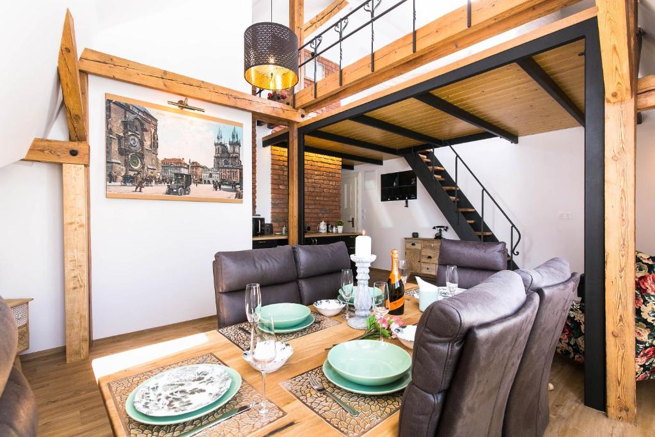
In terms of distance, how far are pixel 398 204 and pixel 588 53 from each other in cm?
478

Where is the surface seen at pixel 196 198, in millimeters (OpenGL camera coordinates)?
(-1500, 227, -3582)

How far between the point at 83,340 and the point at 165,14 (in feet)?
11.1

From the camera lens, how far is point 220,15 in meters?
3.84

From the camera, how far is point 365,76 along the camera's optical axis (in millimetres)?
3158

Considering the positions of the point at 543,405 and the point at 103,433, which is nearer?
the point at 543,405

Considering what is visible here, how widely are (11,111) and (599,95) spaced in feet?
11.7

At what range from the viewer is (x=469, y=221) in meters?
5.19

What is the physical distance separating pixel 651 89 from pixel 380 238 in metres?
5.28

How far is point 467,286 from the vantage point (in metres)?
2.48

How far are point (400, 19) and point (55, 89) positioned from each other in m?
6.59

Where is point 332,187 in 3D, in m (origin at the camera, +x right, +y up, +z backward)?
(0.10, 0.65, -6.62)

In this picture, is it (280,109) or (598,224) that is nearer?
(598,224)

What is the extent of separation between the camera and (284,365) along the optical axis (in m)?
1.12

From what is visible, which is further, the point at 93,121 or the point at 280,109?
the point at 280,109

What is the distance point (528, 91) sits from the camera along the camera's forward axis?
317 centimetres

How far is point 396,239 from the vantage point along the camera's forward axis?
666cm

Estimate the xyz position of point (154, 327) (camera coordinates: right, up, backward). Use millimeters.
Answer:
(-1846, -1167, -3332)

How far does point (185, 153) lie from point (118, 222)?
3.26ft

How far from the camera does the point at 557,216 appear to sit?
15.1 ft

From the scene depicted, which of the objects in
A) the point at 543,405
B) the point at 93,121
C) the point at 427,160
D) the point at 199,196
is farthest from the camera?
the point at 427,160

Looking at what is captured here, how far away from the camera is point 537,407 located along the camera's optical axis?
4.42ft

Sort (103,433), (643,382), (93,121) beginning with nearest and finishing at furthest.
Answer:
(103,433)
(643,382)
(93,121)
